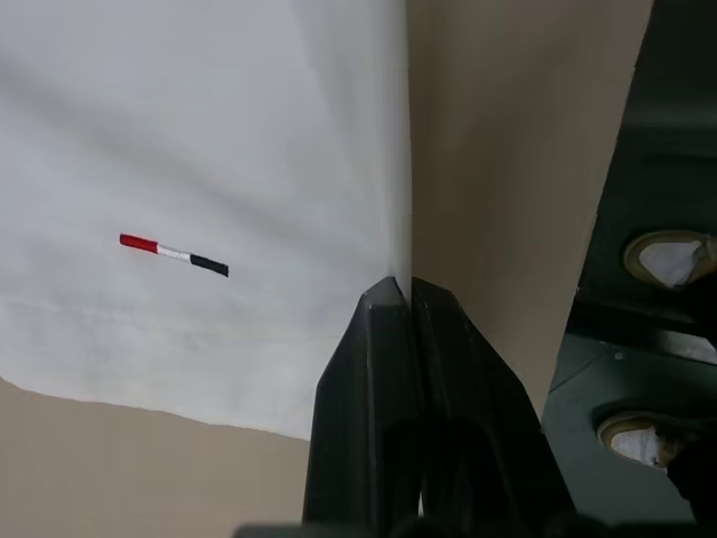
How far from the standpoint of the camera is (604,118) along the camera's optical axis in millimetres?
96

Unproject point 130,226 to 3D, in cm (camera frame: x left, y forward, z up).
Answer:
(6.4, 12.6, 1.2)

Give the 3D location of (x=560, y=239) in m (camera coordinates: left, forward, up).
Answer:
(-0.047, 0.104, 0.007)

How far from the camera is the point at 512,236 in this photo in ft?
0.341

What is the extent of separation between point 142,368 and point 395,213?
10.4 cm

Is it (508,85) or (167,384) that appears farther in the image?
(167,384)

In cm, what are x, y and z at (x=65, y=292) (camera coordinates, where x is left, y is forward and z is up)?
(9.6, 14.6, -0.8)

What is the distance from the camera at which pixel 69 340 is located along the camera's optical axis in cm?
15.3

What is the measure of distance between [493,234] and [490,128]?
2.3 centimetres

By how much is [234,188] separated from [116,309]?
2.69 inches

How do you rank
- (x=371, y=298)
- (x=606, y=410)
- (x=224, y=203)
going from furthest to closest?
(x=606, y=410) > (x=224, y=203) > (x=371, y=298)

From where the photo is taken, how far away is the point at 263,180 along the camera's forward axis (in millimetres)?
105

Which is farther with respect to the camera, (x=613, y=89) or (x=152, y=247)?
(x=152, y=247)

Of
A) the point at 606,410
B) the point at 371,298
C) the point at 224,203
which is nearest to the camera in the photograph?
the point at 371,298

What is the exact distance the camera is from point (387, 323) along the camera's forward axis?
0.073 m

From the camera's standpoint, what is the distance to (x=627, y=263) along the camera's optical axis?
0.657 meters

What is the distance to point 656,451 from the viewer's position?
732 mm

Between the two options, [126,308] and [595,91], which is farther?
[126,308]

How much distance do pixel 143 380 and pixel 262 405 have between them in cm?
4.6

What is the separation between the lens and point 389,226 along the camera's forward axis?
0.095 metres

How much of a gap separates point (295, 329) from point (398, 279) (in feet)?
0.126

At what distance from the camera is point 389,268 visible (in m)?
0.096
